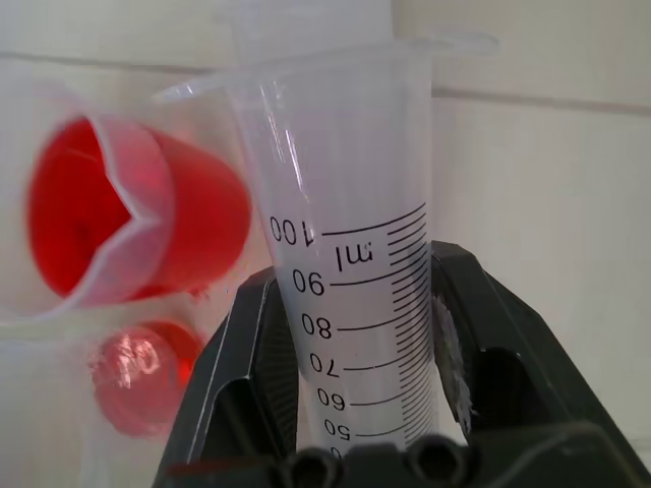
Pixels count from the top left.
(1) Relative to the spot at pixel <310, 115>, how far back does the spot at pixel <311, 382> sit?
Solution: About 1 inch.
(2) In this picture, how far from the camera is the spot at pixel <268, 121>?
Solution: About 3 inches.
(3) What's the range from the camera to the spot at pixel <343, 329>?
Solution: About 3 inches.
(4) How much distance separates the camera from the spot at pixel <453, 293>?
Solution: About 3 inches.
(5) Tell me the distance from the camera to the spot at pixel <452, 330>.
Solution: About 3 inches.
